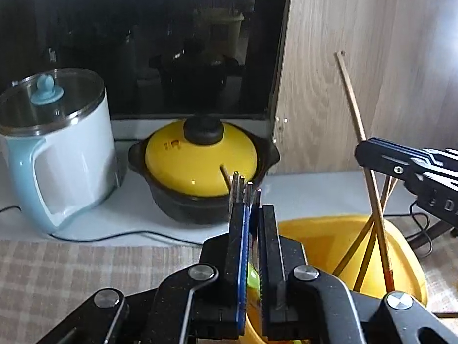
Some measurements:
Would tapping the yellow bin at (325, 237) from the left move it closer to the middle of the image?
Answer: no
Suppose a sheet of paper hides the photo's right half. Would most of the yellow bin at (325, 237) be hidden?
Answer: yes
